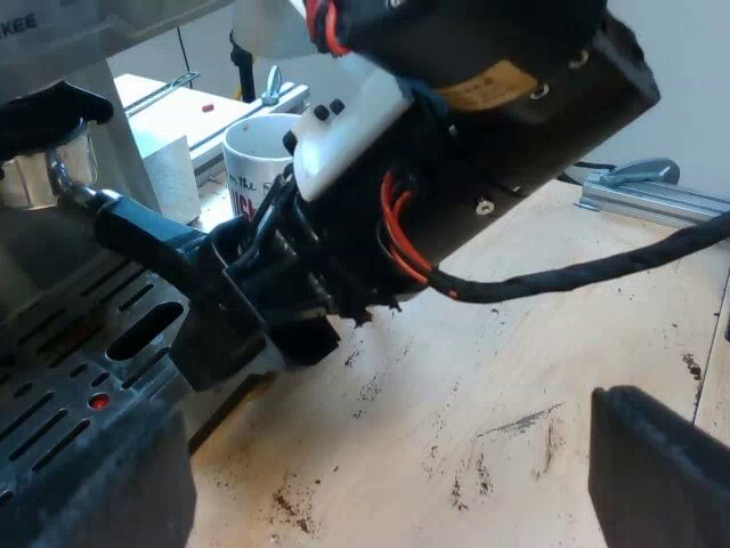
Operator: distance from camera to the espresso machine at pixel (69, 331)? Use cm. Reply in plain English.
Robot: The distance between the lens and the espresso machine at pixel (69, 331) is 41.2 cm.
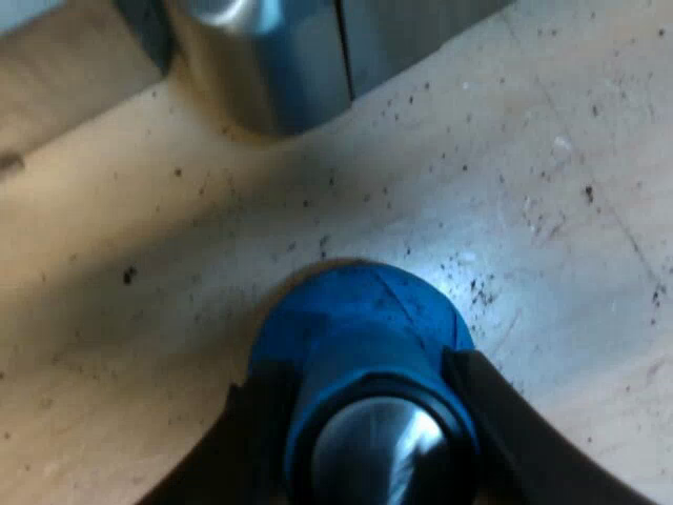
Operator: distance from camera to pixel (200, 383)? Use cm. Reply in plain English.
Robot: The distance between the lens and pixel (200, 383) is 14.8 cm.
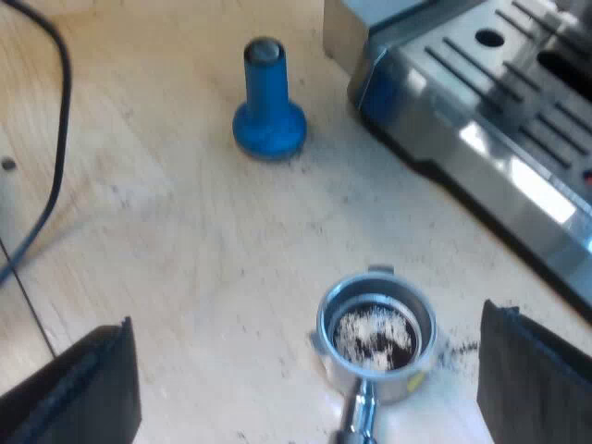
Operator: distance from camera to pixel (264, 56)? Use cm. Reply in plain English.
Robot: The distance between the lens and pixel (264, 56) is 33.6 cm.
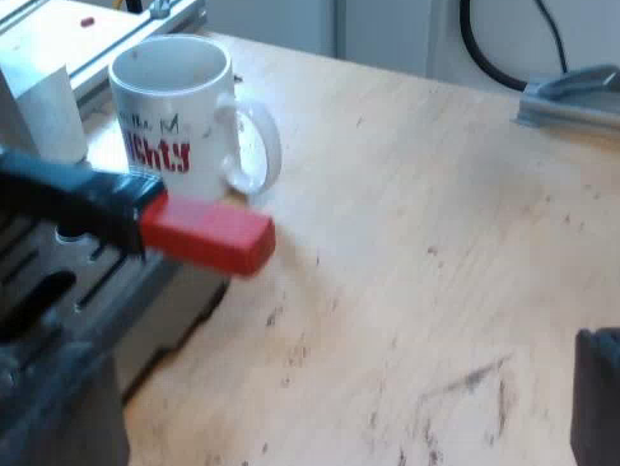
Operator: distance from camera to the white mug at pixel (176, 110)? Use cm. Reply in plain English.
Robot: The distance between the lens and the white mug at pixel (176, 110) is 49.6 cm.
